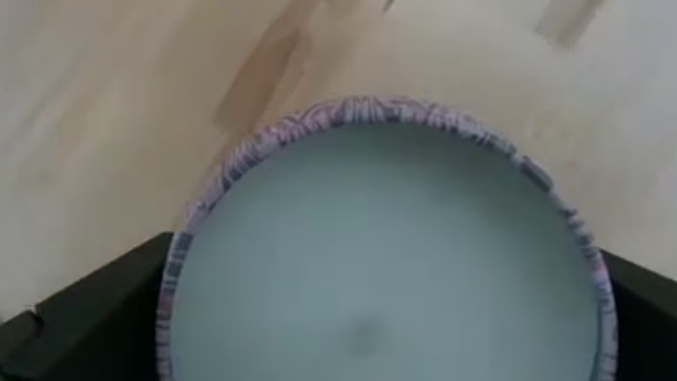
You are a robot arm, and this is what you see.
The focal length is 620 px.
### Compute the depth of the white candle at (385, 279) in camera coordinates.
Somewhere near 3.3 in.

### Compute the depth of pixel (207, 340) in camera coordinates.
Somewhere near 3.3 in.

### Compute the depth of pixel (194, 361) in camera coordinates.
Somewhere near 3.3 in.

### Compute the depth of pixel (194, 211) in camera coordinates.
Somewhere near 3.2 in.

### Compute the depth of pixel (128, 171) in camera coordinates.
Somewhere near 6.5 in.

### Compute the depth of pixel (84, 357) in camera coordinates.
Somewhere near 2.7 in.

